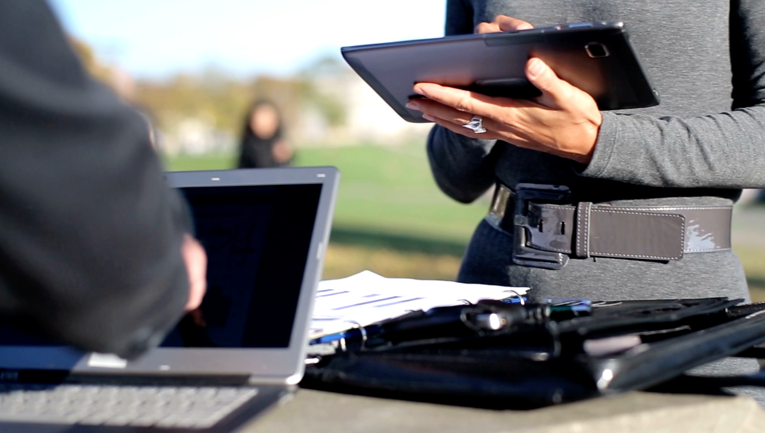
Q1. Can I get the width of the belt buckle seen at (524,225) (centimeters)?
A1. My estimate is 6.0 centimeters.

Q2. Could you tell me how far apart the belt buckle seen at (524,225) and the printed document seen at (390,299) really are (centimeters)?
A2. They're about 19.7 centimeters apart.

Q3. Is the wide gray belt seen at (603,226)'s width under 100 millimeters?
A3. Yes

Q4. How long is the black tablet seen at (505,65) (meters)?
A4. My estimate is 0.246 meters.

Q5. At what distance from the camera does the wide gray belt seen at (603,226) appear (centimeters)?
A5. Estimated at 107.9 centimeters.

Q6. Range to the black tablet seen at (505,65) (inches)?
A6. Close to 39.1 inches.

